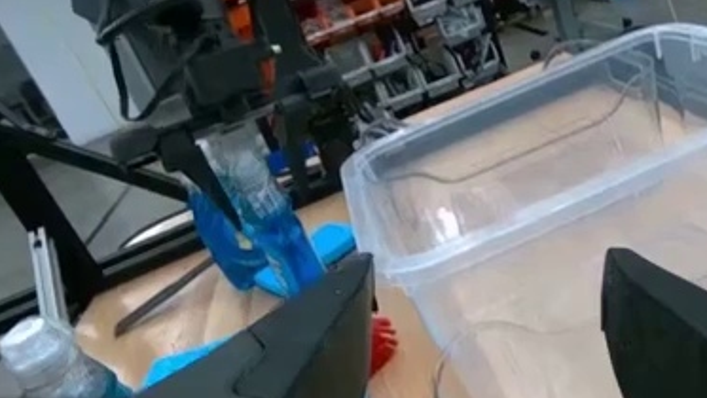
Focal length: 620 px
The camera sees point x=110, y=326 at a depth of 718 mm.
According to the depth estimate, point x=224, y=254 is 652 mm from the camera.
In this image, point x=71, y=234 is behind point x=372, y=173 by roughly 387 mm.
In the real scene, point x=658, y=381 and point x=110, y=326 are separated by 717 mm, point to point.
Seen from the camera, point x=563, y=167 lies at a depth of 451 mm.
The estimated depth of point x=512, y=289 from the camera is 274 mm.
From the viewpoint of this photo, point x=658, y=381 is 81 mm away.
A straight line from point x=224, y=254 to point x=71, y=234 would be 264 mm long.
